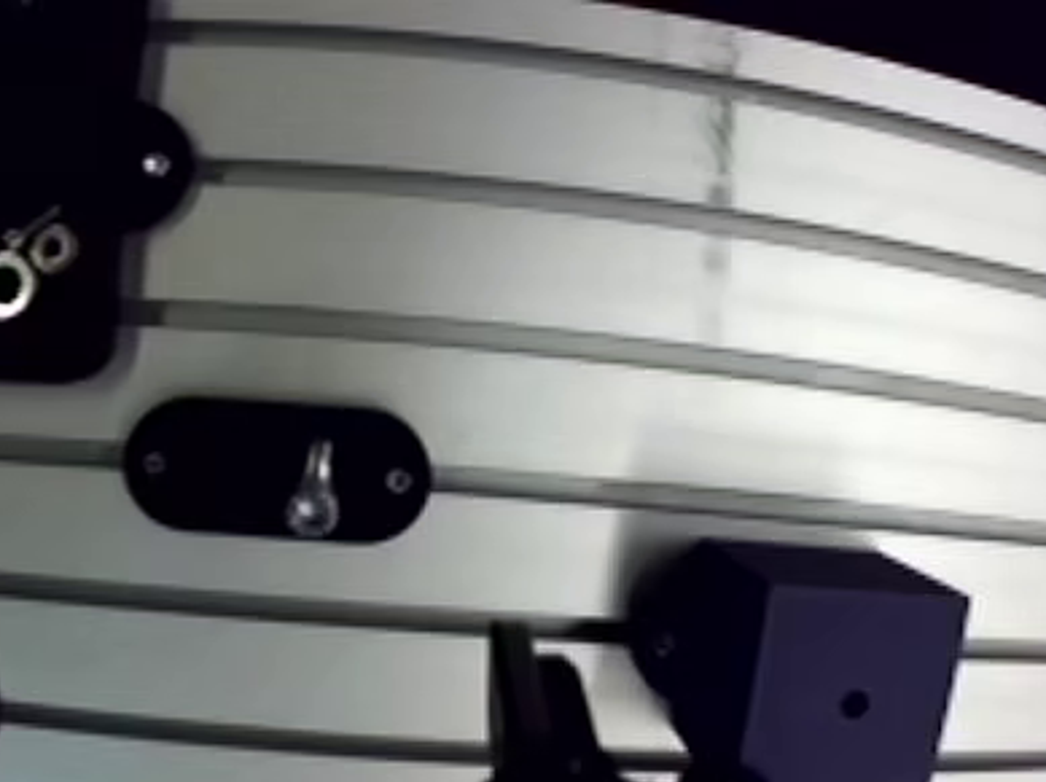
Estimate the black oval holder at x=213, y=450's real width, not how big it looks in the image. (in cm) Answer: My estimate is 4.4 centimetres.
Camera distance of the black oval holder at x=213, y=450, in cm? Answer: The camera is 34.0 centimetres from the black oval holder at x=213, y=450.
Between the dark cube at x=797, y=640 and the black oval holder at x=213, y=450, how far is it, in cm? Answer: 19.8 centimetres
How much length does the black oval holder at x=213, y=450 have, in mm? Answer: Around 105 millimetres, longest side.
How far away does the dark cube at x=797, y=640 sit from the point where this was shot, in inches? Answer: Close to 11.7 inches.
